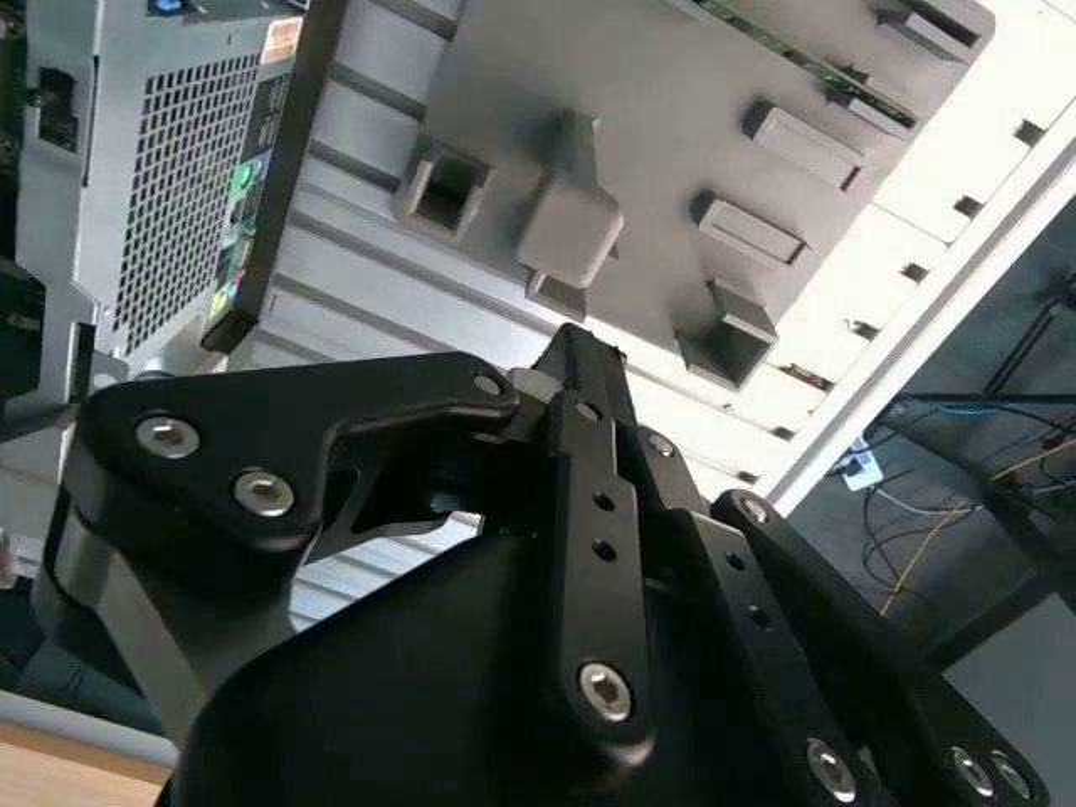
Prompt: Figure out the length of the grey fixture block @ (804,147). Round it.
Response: The longest measurement of the grey fixture block @ (804,147) is around 6 centimeters.

